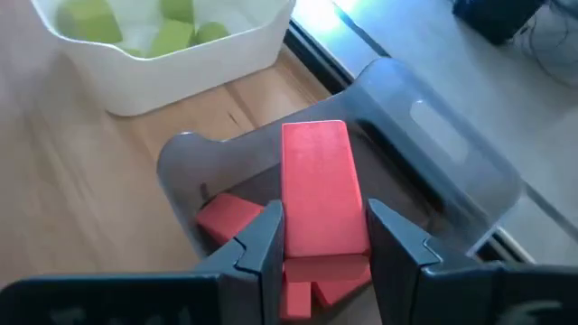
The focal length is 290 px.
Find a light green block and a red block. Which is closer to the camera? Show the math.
Light green block: at (175, 36), depth ~ 29.1 cm
Red block: at (229, 212), depth ~ 20.0 cm
Comparison: 20.0 < 29.1
Closer: red block
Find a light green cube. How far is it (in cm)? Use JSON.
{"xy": [211, 32], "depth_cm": 31.2}
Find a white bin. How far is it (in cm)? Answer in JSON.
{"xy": [135, 84], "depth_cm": 22.6}
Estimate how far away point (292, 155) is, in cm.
11.8
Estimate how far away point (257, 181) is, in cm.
24.1
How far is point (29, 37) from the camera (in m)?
0.27
